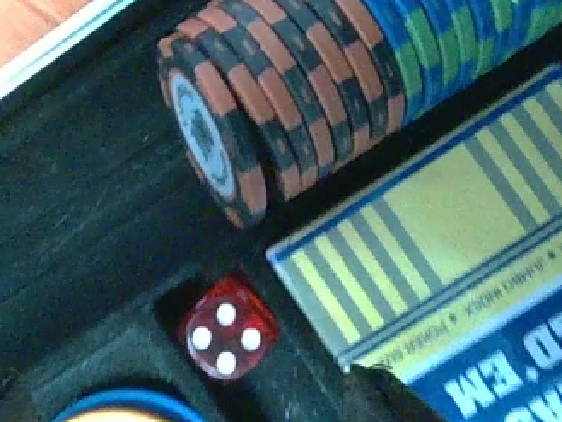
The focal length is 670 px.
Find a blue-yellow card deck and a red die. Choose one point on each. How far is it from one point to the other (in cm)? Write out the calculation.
Blue-yellow card deck: at (513, 270), depth ≈ 12.2 cm
Red die: at (228, 330), depth ≈ 13.6 cm
Offset across the image ≈ 5.3 cm
Depth offset = 13.6 - 12.2 = 1.4 cm
Total distance = sqrt(offset across the image^2 + depth offset^2) = sqrt(5.3^2 + 1.4^2) = 5.5 cm
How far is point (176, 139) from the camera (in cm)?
15.0
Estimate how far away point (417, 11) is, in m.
0.11
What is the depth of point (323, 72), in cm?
11.0
